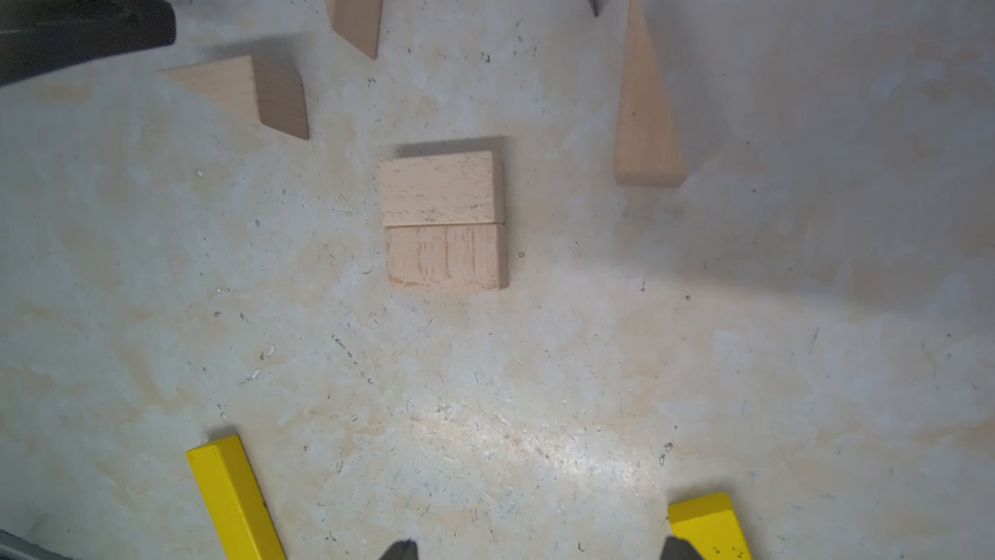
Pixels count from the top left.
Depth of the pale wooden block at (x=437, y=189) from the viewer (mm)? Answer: 178 mm
